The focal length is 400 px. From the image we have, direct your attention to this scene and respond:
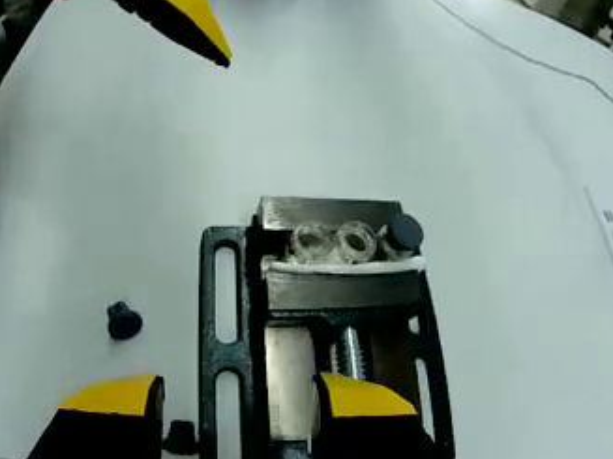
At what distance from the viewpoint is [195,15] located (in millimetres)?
161

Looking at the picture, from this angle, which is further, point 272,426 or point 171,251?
point 171,251

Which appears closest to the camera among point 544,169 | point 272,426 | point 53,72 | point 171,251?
point 272,426

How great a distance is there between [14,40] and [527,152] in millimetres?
956

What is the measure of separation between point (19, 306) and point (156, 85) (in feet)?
0.646

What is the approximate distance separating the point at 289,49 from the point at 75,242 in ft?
0.838

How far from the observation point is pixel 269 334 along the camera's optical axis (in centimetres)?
18.3

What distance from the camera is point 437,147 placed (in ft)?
1.053

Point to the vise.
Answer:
(231, 334)

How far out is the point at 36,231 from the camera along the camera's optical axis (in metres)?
0.200

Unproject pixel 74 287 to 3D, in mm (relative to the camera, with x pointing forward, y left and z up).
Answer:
(192, 126, -35)

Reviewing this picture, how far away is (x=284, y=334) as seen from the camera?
0.184m

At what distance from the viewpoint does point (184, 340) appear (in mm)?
197

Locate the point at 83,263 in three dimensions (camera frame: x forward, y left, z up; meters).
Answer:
(0.200, 0.125, -0.022)

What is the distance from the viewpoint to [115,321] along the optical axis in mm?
178

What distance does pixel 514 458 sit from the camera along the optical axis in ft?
0.666

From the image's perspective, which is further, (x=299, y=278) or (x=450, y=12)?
(x=450, y=12)

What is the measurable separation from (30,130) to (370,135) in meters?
0.261
